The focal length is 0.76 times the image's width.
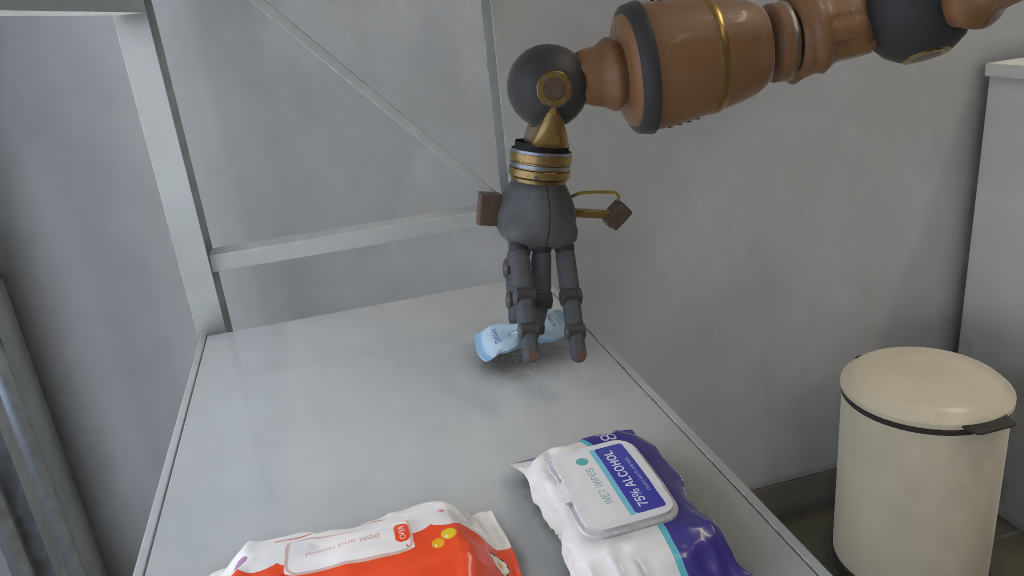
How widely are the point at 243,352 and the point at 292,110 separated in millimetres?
356

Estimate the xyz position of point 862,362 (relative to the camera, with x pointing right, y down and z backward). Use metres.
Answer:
(0.584, 0.124, -1.299)

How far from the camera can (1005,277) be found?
53.45 inches

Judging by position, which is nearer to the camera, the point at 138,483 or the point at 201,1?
the point at 201,1

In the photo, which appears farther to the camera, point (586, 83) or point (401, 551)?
point (586, 83)

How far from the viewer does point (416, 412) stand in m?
0.720

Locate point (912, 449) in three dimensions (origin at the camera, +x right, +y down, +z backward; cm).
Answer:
(60.4, 24.3, -117.5)

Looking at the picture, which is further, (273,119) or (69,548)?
(273,119)

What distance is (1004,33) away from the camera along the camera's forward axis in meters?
1.309

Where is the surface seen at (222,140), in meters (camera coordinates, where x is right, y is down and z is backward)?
(-0.388, -0.198, -1.046)

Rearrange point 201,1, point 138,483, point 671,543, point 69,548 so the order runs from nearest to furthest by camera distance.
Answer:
point 671,543
point 69,548
point 201,1
point 138,483

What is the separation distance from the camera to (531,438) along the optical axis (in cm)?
65.8

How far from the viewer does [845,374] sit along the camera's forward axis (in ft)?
4.241

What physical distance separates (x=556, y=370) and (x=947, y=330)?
3.494 ft

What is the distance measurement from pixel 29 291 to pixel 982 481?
1396 mm

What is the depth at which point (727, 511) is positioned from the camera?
1.787 feet

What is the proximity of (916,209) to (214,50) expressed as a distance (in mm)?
1172

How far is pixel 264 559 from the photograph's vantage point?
48.7 cm

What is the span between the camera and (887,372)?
1.243 meters

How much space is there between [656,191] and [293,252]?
580mm

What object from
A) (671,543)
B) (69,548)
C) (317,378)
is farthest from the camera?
(69,548)

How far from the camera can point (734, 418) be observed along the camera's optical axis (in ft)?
4.668

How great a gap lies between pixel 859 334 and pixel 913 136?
0.363 meters
